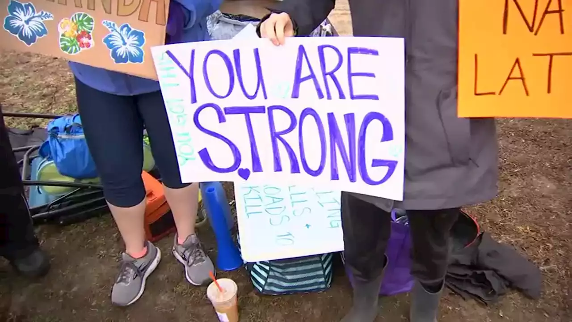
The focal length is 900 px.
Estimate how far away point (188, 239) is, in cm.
321.7
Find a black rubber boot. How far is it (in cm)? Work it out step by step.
Pixel: (365, 300)
Edge pixels: (355, 321), (386, 256)
Span in pixels = sqrt((386 - 355)^2 + (321 - 256)^2) = 72 px
Real span ≈ 23.2 cm
Distance from the camera = focal length * real span / span in pixels = 900 * 23.2 / 72 = 290.0 cm
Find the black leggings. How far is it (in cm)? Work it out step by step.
Pixel: (127, 141)
Edge pixels: (77, 78), (144, 197)
Span in pixels = sqrt((144 - 77)^2 + (197 - 78)^2) = 137 px
Real span ≈ 43.2 cm
Distance from the camera = focal length * real span / span in pixels = 900 * 43.2 / 137 = 283.8 cm
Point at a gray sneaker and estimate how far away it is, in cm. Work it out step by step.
Pixel: (134, 276)
Edge pixels: (115, 304), (154, 246)
Span in pixels = sqrt((154 - 115)^2 + (304 - 246)^2) = 70 px
Real span ≈ 24.9 cm
Distance from the camera = focal length * real span / span in pixels = 900 * 24.9 / 70 = 320.1 cm
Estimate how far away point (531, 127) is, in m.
4.024
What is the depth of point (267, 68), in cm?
239.1
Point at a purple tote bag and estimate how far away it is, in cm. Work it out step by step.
Pixel: (396, 261)
Edge pixels: (390, 295), (394, 212)
Span in pixels = sqrt((394 - 390)^2 + (295 - 212)^2) = 83 px
Real span ≈ 28.6 cm
Distance from the camera = focal length * real span / span in pixels = 900 * 28.6 / 83 = 310.1 cm
